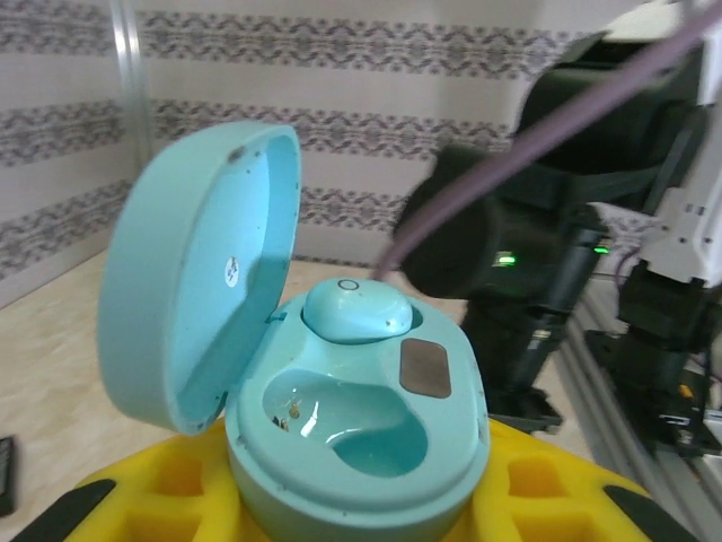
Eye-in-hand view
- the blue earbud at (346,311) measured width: 2.1 centimeters
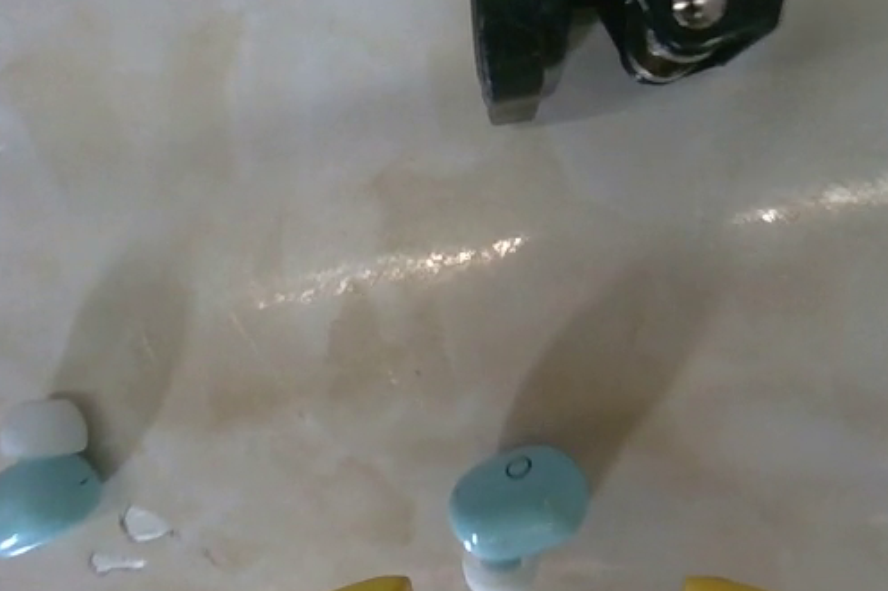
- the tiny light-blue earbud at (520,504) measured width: 1.7 centimeters
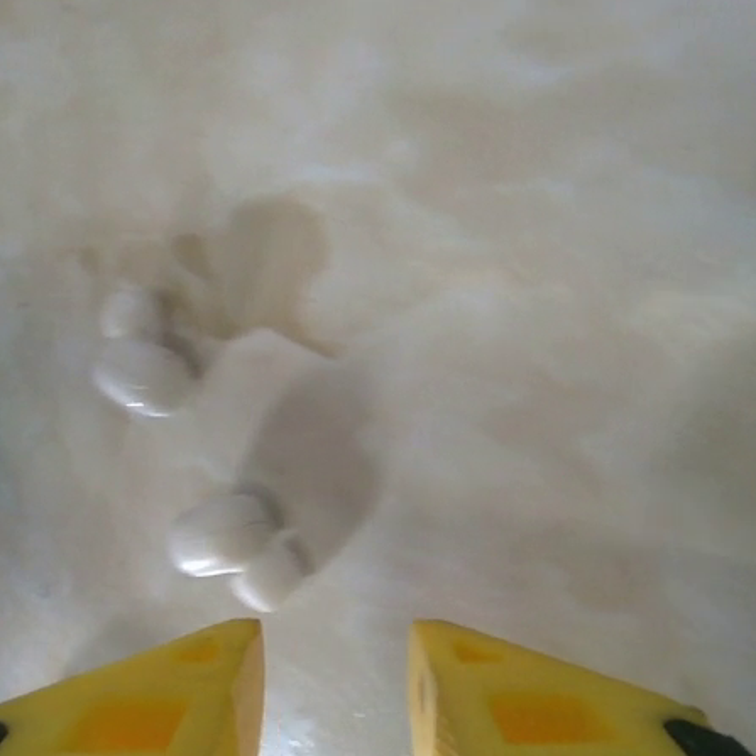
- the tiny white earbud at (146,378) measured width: 1.4 centimeters
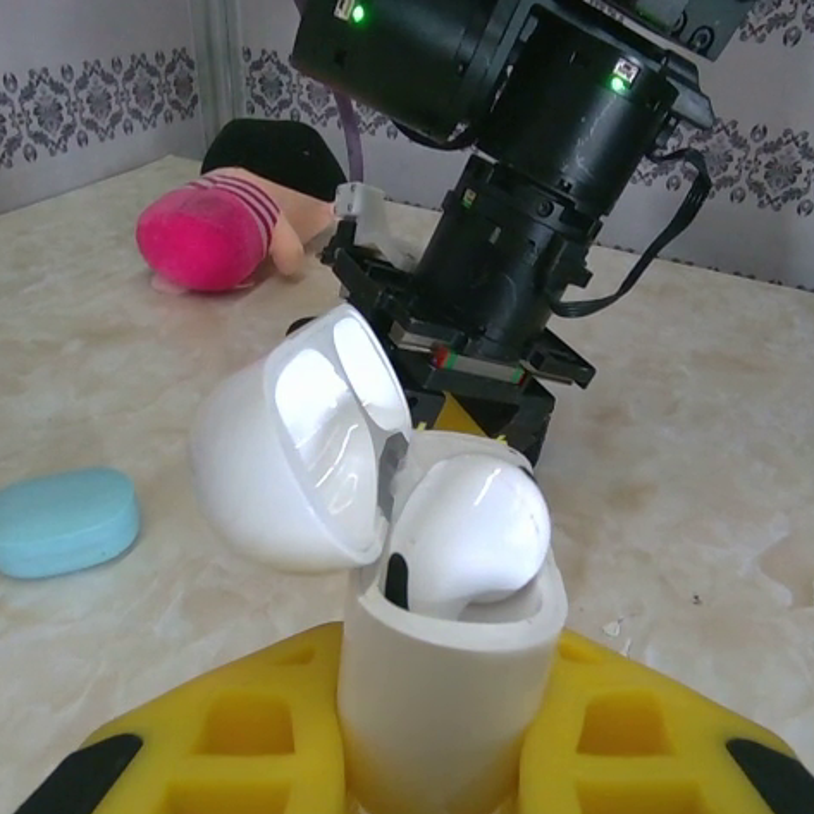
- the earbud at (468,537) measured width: 1.5 centimeters
